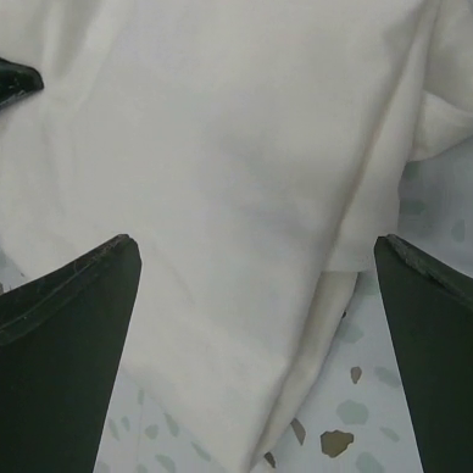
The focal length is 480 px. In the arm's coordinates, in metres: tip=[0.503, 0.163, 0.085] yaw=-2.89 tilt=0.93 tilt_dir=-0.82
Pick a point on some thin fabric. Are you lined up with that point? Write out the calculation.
Thin fabric: at (248, 53)
Going straight down, the gripper lands at: (316, 225)
Offset right in the picture ≈ -0.030 m
Offset up in the picture ≈ 0.068 m
Picture right, in the arm's axes = (cos(yaw), sin(yaw)) = (cos(-2.89), sin(-2.89)) = (-0.969, -0.249)
Picture up, in the arm's axes = (-sin(yaw), cos(yaw)) = (0.249, -0.969)
Move = offset right · picture right + offset up · picture up = -0.030 · (-0.969, -0.249) + 0.068 · (0.249, -0.969) = (0.046, -0.058) m
Goal = tip + move = (0.503, 0.163) + (0.046, -0.058) = (0.549, 0.105) m
Length of the move = √(0.046² + (-0.058)²) = 0.074 m
Lined up (within 0.02 m)? 0.074 ≥ 0.02, so no
